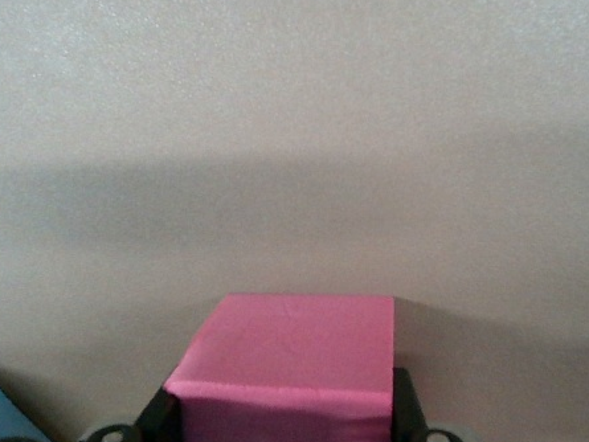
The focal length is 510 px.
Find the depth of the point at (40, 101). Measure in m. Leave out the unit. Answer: 0.184
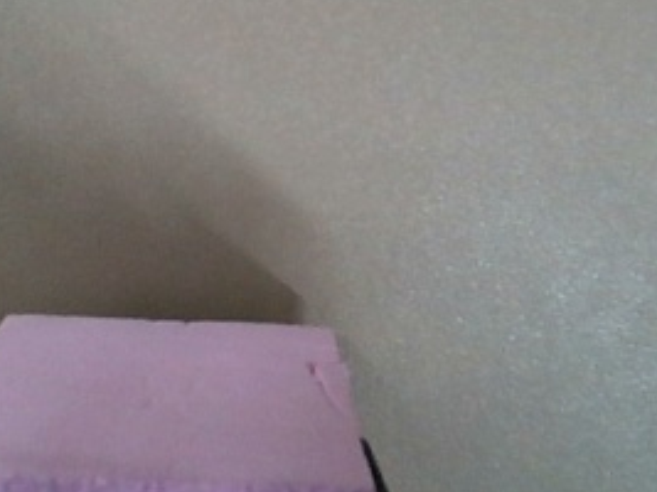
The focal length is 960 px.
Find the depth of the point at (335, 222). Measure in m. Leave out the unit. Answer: 0.183
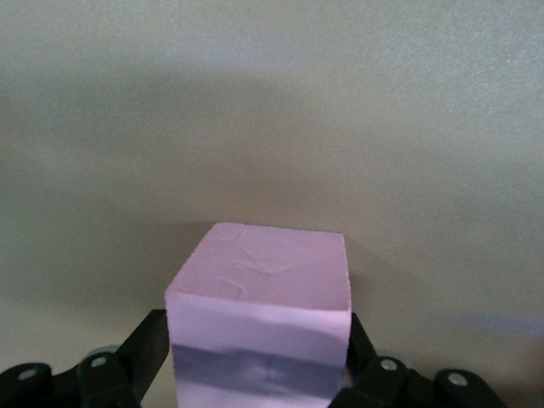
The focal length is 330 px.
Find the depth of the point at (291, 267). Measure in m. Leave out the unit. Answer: 0.123
